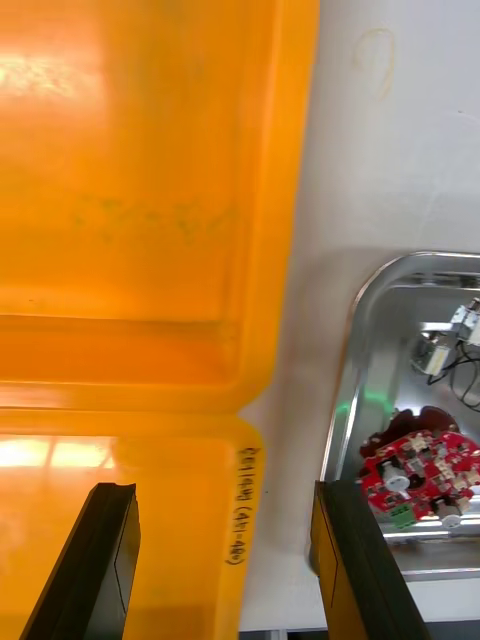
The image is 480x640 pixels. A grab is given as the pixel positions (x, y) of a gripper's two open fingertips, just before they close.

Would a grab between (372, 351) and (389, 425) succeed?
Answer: No

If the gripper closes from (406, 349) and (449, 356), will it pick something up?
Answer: Yes

